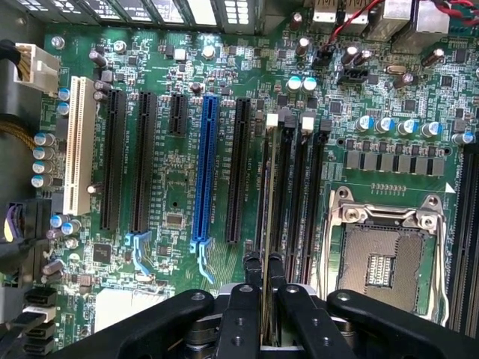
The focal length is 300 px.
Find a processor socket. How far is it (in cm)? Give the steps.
Location: (385, 257)
Endpoints: (325, 235), (444, 260)
Size in pixels = sqrt((444 - 325)**2 + (260 - 235)**2) = 122 px
Actual size ~ 7.8 cm
Distance = focal length * actual size / size in pixels = 300 * 7.8 / 122 = 19.2 cm
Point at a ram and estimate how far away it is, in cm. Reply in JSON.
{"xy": [267, 187], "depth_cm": 18.8}
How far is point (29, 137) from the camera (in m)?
0.19
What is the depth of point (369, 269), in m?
0.19
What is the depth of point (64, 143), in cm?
19.5
